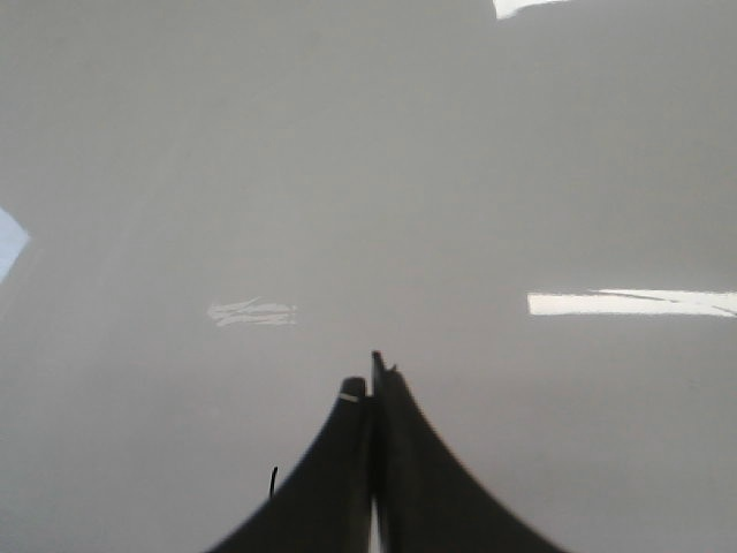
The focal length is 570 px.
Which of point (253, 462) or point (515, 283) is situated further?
point (253, 462)

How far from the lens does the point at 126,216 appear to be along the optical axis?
20.58 inches

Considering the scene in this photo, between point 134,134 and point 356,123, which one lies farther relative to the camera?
point 134,134

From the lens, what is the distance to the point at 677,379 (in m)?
0.353

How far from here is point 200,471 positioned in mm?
465

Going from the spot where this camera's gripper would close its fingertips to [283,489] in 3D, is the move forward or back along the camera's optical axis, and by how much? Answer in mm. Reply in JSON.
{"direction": "back", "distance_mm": 43}

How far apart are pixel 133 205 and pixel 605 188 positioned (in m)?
0.398

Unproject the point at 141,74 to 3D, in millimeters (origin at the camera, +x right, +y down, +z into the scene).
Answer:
(-210, -177, 536)

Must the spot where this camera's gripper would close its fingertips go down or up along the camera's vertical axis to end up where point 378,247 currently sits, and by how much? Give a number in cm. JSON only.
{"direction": "up", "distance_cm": 4.4}

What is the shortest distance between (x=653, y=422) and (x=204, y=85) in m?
0.440

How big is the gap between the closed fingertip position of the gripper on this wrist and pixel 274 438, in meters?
0.351

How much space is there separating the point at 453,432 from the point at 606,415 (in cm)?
10.0

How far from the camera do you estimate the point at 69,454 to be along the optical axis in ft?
1.689

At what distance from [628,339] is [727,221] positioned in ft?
0.307

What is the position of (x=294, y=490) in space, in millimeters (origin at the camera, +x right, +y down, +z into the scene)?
(-9, 30, 75)

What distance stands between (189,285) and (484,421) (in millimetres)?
268

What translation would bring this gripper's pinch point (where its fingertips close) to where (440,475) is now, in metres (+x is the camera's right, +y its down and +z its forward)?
(0.007, -0.003, -0.040)

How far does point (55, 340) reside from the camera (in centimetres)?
53.6

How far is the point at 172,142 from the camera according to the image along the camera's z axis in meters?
0.513

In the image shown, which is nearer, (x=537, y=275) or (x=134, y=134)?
(x=537, y=275)

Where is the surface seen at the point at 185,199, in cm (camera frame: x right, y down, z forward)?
(-15.7, -5.6, 50.0)

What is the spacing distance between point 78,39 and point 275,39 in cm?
22.6

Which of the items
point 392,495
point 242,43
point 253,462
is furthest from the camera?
point 242,43

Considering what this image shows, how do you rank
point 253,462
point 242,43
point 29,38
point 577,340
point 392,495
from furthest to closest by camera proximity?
point 29,38 > point 242,43 > point 253,462 > point 577,340 > point 392,495

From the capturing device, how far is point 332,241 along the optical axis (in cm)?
44.4

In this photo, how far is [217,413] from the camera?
1.525ft

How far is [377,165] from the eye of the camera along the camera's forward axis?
44.0cm
